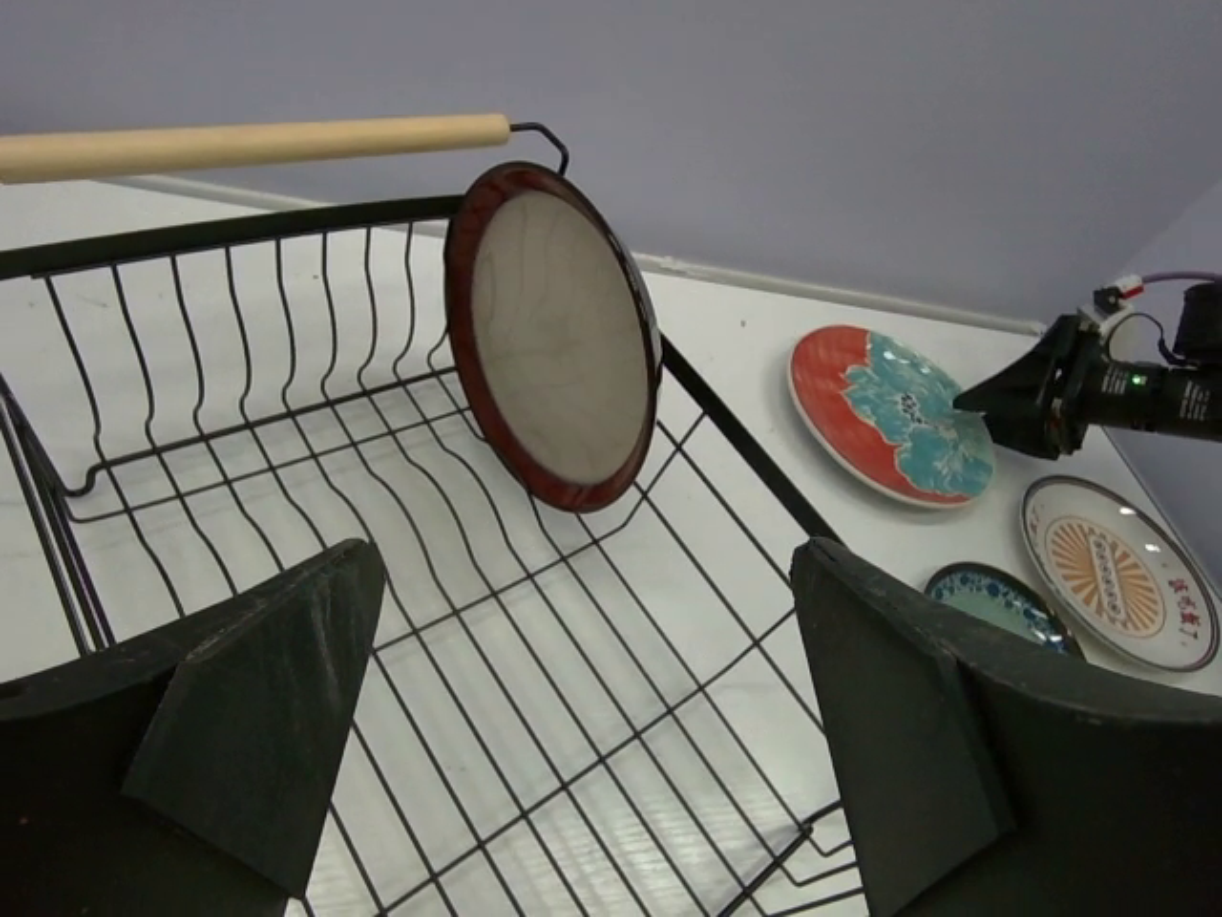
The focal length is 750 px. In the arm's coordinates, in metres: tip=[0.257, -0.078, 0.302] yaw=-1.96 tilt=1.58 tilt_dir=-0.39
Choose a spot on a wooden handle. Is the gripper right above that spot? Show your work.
Wooden handle: at (35, 157)
Spot straight below the gripper: (424, 862)
Offset right in the image ≈ -0.208 m
Offset up in the image ≈ 0.204 m
Image right, in the arm's axes = (cos(yaw), sin(yaw)) = (cos(-1.96), sin(-1.96)) = (-0.379, -0.925)
Image up, in the arm's axes = (-sin(yaw), cos(yaw)) = (0.925, -0.379)
Move = offset right × image right + offset up × image up = -0.208 × (-0.379, -0.925) + 0.204 × (0.925, -0.379) = (0.268, 0.115) m
Target = tip + move = (0.257, -0.078) + (0.268, 0.115) = (0.525, 0.037) m
Length of the move = √(0.268² + 0.115²) = 0.292 m
Lined up (within 0.02 m)? 0.292 ≥ 0.02, so no
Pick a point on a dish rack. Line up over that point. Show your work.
Dish rack: at (587, 734)
Spot straight below the gripper: (424, 862)
Offset right in the image ≈ 0.081 m
Offset up in the image ≈ 0.071 m
Image right, in the arm's axes = (cos(yaw), sin(yaw)) = (cos(-1.96), sin(-1.96)) = (-0.379, -0.925)
Image up, in the arm's axes = (-sin(yaw), cos(yaw)) = (0.925, -0.379)
Move = offset right × image right + offset up × image up = 0.081 × (-0.379, -0.925) + 0.071 × (0.925, -0.379) = (0.035, -0.102) m
Target = tip + move = (0.257, -0.078) + (0.035, -0.102) = (0.292, -0.180) m
Length of the move = √(0.035² + (-0.102)²) = 0.108 m
Lined up to begin with (within 0.02 m)? 0.108 ≥ 0.02, so no
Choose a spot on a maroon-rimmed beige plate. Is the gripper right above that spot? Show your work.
Maroon-rimmed beige plate: at (554, 325)
Spot straight below the gripper: (424, 862)
Offset right in the image ≈ 0.020 m
Offset up in the image ≈ 0.255 m
Image right, in the arm's axes = (cos(yaw), sin(yaw)) = (cos(-1.96), sin(-1.96)) = (-0.379, -0.925)
Image up, in the arm's axes = (-sin(yaw), cos(yaw)) = (0.925, -0.379)
Move = offset right × image right + offset up × image up = 0.020 × (-0.379, -0.925) + 0.255 × (0.925, -0.379) = (0.228, -0.115) m
Target = tip + move = (0.257, -0.078) + (0.228, -0.115) = (0.485, -0.193) m
Length of the move = √(0.228² + (-0.115)²) = 0.255 m
Lined up (within 0.02 m)? 0.255 ≥ 0.02, so no
